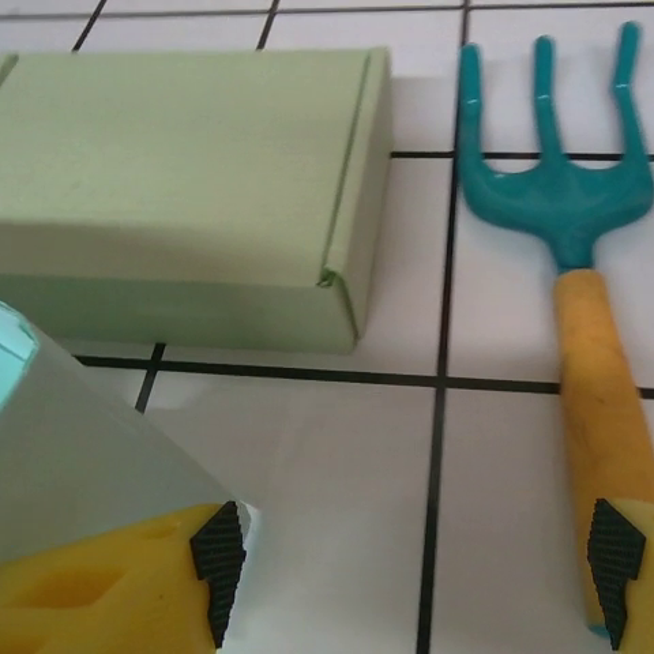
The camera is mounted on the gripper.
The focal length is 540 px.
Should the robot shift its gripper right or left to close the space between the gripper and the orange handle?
right
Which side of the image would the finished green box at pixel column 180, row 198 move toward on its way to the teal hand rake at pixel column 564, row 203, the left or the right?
right
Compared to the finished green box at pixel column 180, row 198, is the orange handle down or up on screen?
down
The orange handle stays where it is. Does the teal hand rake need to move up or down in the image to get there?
down
